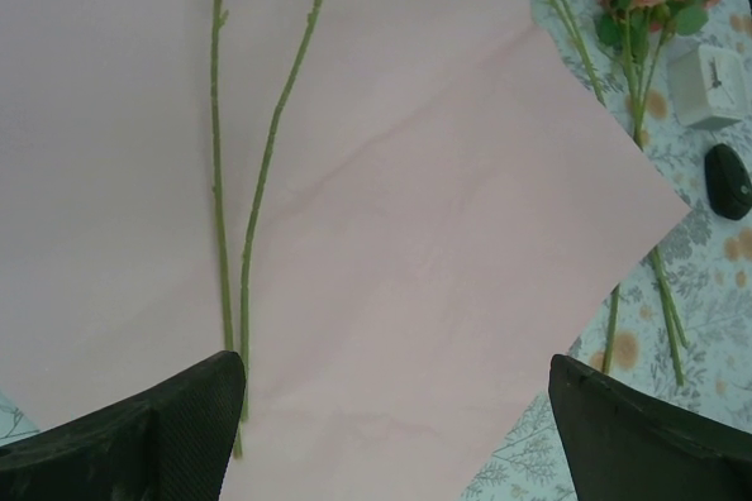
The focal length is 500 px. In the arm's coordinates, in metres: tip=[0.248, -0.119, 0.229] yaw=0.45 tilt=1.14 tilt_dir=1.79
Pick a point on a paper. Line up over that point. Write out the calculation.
Paper: at (458, 208)
Spot straight below the gripper: (259, 388)
Gap right in the picture ≈ 0.161 m
Gap up in the picture ≈ 0.159 m
Picture right, in the arm's axes = (cos(yaw), sin(yaw)) = (cos(0.45), sin(0.45)) = (0.900, 0.435)
Picture up, in the arm's axes = (-sin(yaw), cos(yaw)) = (-0.435, 0.900)
Move = gap right × picture right + gap up × picture up = 0.161 × (0.900, 0.435) + 0.159 × (-0.435, 0.900) = (0.076, 0.213) m
Target = tip + move = (0.248, -0.119) + (0.076, 0.213) = (0.324, 0.094) m
Distance to move = √(0.076² + 0.213²) = 0.226 m
Lined up already (within 0.02 m)? 0.226 ≥ 0.02, so no
